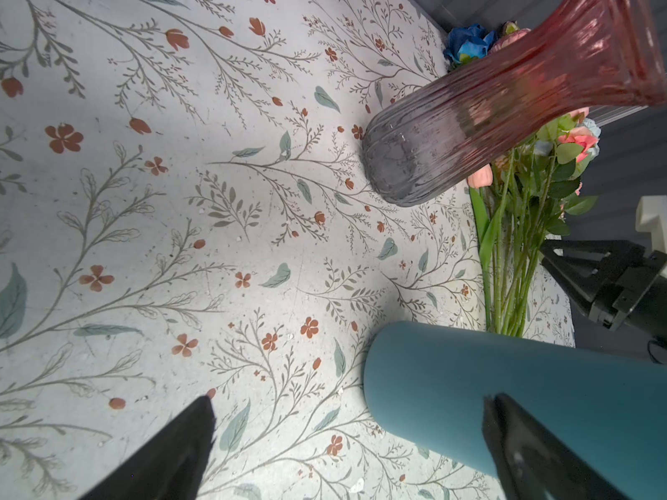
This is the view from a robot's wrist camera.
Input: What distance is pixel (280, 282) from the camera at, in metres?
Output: ~0.24 metres
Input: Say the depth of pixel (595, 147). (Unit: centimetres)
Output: ~46 centimetres
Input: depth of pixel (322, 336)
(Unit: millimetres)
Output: ~248 millimetres
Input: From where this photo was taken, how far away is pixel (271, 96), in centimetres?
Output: ~26 centimetres
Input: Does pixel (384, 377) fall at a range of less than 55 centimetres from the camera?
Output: yes
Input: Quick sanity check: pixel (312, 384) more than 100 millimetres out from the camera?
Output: yes
